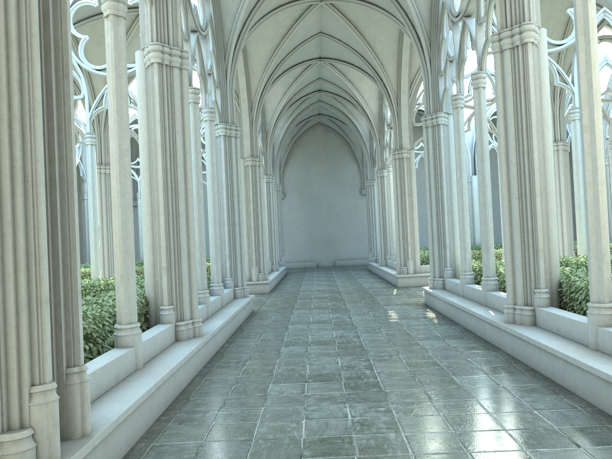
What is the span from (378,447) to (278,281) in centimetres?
1569

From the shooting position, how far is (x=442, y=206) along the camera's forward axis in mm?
11104

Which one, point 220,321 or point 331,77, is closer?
point 220,321

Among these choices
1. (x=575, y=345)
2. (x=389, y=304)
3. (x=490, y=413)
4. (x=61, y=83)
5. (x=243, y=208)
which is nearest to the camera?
(x=61, y=83)

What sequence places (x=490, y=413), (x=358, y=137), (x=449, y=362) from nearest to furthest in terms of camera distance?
(x=490, y=413) < (x=449, y=362) < (x=358, y=137)

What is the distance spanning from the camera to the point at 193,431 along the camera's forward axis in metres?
4.38

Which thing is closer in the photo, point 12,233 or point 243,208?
point 12,233

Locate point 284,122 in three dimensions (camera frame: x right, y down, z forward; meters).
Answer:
(-0.97, -4.76, 23.50)

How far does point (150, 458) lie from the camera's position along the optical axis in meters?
3.87

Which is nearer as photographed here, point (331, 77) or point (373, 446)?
point (373, 446)

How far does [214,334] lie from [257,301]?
6375 millimetres

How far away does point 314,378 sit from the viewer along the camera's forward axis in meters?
5.89

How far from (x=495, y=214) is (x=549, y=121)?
22.9 meters

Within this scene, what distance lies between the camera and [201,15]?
9.96 meters

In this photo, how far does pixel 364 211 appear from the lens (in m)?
28.6

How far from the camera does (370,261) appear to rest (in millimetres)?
23981

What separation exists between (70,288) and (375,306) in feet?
29.1

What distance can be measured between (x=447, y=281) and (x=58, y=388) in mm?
8680

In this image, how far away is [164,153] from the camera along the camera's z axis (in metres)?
6.60

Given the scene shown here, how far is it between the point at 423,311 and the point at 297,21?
8.63 m

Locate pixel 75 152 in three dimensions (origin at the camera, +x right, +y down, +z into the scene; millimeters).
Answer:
(-1507, -505, 3457)

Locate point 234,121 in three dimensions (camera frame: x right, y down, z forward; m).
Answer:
(-1.55, -2.36, 11.51)

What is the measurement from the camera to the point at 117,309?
518 centimetres
